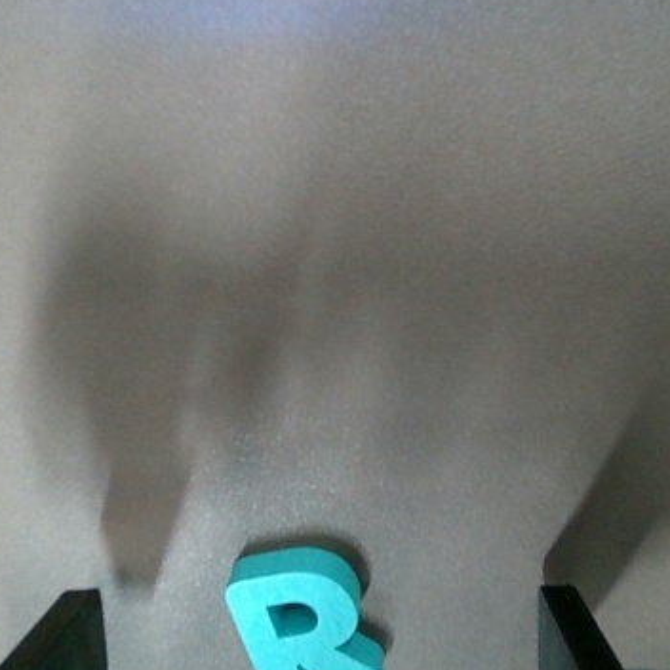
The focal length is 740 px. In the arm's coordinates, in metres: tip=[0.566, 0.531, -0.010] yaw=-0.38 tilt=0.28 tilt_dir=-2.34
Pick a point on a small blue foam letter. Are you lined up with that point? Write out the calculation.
Small blue foam letter: at (294, 600)
Going straight down, the gripper lands at: (322, 596)
Gap right in the picture ≈ -0.001 m
Gap up in the picture ≈ 0.016 m
Picture right, in the arm's axes = (cos(yaw), sin(yaw)) = (cos(-0.38), sin(-0.38)) = (0.929, -0.371)
Picture up, in the arm's axes = (-sin(yaw), cos(yaw)) = (0.371, 0.929)
Move = gap right · picture right + gap up · picture up = -0.001 · (0.929, -0.371) + 0.016 · (0.371, 0.929) = (0.005, 0.015) m
Target = tip + move = (0.566, 0.531) + (0.005, 0.015) = (0.571, 0.546) m
Length of the move = √(0.005² + 0.015²) = 0.016 m
Lined up (within 0.02 m)? 0.016 < 0.02, so yes
